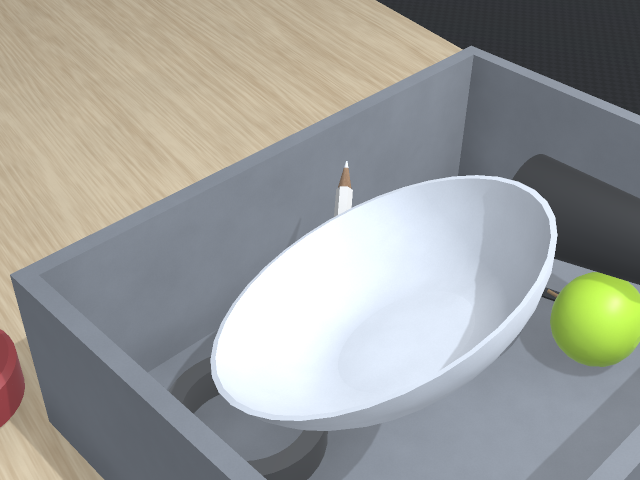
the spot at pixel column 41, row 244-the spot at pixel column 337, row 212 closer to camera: The spot at pixel column 337, row 212.
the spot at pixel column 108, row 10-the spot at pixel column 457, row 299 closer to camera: The spot at pixel column 457, row 299.
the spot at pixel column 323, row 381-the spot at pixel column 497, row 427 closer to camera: The spot at pixel column 323, row 381.
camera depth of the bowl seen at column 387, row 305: 503 mm.
